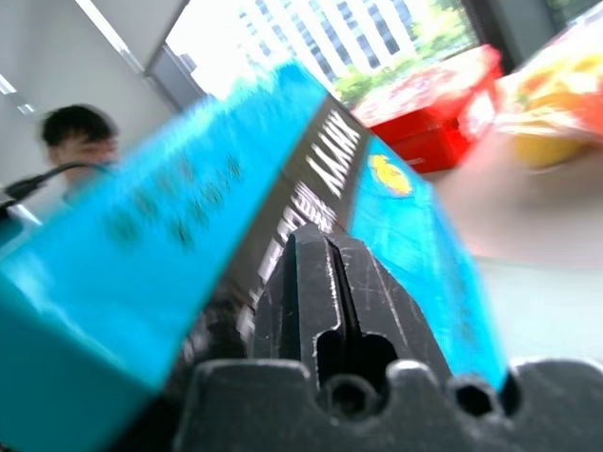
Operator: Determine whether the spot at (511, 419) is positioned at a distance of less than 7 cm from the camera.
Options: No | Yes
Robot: Yes
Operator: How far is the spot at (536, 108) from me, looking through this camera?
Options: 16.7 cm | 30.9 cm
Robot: 30.9 cm
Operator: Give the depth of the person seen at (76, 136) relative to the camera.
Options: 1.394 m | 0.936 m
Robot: 0.936 m
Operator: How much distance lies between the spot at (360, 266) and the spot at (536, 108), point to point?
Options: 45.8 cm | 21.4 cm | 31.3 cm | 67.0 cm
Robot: 31.3 cm
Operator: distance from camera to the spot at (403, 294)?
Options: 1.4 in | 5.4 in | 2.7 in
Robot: 2.7 in
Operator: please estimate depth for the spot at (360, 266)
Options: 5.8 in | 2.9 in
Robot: 2.9 in
